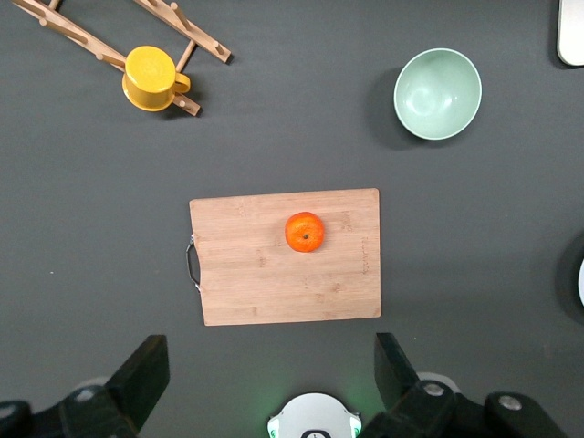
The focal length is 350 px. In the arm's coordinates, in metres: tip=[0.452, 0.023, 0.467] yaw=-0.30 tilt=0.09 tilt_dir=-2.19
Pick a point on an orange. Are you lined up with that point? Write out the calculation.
Orange: pixel (305, 227)
Where the gripper would land: (295, 216)
Offset right in the image ≈ 0.016 m
Offset up in the image ≈ -0.015 m
Image right, in the arm's axes = (cos(yaw), sin(yaw)) = (cos(-0.30), sin(-0.30)) = (0.955, -0.296)
Image up, in the arm's axes = (-sin(yaw), cos(yaw)) = (0.296, 0.955)
Move = offset right · image right + offset up · image up = 0.016 · (0.955, -0.296) + (-0.015) · (0.296, 0.955) = (0.011, -0.019) m
New position = tip + move = (0.452, 0.023) + (0.011, -0.019) = (0.463, 0.004) m
Distance to move = √(0.011² + (-0.019)²) = 0.022 m
Lined up (within 0.02 m)? 0.022 ≥ 0.02, so no
